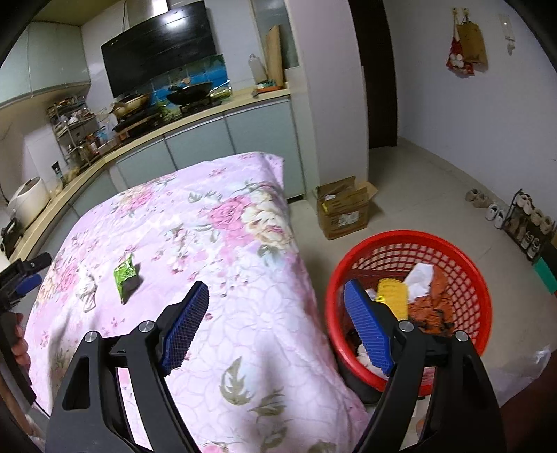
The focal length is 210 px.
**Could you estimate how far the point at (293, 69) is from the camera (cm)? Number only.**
82.6

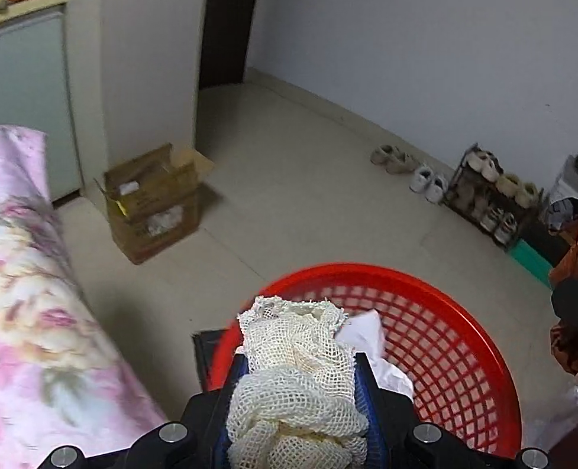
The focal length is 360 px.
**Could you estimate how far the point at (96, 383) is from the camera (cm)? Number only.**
15.6

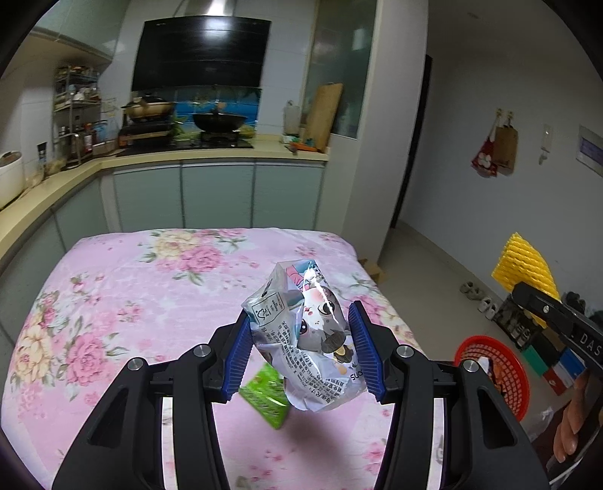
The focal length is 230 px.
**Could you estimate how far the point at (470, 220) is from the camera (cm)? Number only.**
167.1

